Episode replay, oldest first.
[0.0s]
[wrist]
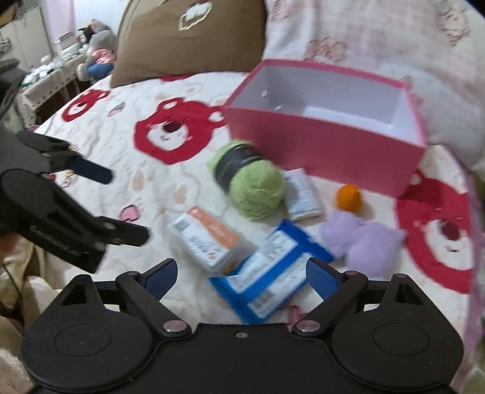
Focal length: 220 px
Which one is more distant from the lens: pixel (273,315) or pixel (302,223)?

pixel (302,223)

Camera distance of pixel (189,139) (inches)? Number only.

16.5

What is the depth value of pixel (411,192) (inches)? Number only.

11.1

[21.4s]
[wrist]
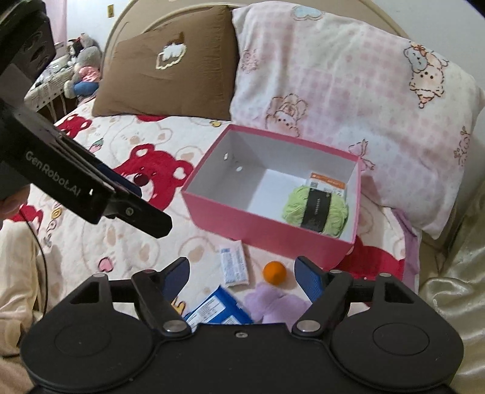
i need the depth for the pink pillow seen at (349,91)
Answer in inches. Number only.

15.2

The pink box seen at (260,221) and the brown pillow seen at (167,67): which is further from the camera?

brown pillow

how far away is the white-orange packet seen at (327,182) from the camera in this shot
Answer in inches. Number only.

17.4

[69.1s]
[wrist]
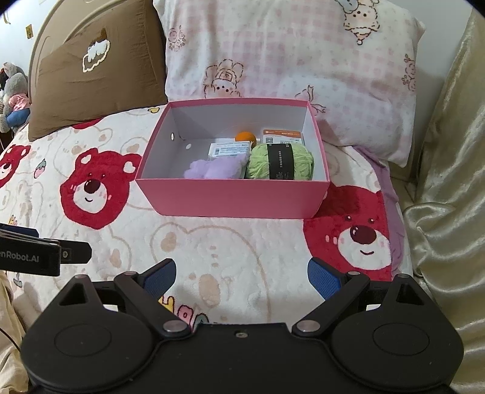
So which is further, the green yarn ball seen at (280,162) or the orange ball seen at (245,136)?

orange ball

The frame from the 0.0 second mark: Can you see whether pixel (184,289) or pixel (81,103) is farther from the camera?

pixel (81,103)

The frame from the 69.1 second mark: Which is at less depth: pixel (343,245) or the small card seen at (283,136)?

pixel (343,245)

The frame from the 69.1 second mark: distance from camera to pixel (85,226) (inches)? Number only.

14.6

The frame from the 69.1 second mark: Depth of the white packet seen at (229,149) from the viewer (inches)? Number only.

15.9

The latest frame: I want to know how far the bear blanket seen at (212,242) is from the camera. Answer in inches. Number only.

14.0

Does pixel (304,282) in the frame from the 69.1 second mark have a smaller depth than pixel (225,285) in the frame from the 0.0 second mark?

no

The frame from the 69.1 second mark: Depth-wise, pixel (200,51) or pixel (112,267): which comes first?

pixel (112,267)

